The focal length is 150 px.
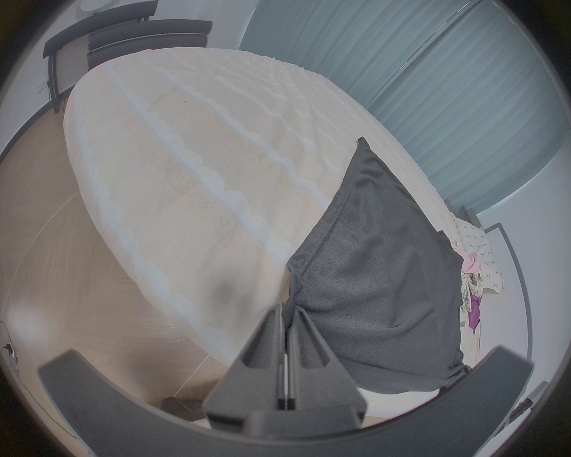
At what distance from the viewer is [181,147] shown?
0.110 metres

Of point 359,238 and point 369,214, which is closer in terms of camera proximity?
point 359,238

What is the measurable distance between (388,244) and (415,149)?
162.1cm

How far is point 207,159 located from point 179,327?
0.419ft

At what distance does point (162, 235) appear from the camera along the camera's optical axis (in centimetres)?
8.3

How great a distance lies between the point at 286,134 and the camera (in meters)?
0.187

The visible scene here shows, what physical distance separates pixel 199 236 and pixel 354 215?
0.168m

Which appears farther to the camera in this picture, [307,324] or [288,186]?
[288,186]

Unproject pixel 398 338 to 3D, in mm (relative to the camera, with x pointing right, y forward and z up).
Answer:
(135, 133, -131)

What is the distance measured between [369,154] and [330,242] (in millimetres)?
272

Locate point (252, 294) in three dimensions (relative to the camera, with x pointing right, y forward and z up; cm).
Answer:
(-2.0, 9.2, -4.2)

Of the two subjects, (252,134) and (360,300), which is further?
(252,134)

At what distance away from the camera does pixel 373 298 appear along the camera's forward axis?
0.139 metres

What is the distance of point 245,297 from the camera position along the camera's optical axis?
3.54 inches

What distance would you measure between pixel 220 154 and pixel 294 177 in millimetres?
76

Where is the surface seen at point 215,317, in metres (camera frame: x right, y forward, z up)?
(-0.041, 0.080, -0.053)

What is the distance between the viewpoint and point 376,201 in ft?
0.738

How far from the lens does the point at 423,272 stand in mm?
212

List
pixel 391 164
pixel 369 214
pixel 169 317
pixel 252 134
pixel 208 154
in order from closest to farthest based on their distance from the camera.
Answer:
pixel 169 317 < pixel 208 154 < pixel 252 134 < pixel 369 214 < pixel 391 164

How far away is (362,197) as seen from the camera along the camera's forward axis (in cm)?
20.9

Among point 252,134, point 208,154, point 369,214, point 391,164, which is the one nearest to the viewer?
point 208,154

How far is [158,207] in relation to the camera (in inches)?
3.42

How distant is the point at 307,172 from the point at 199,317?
0.167 m
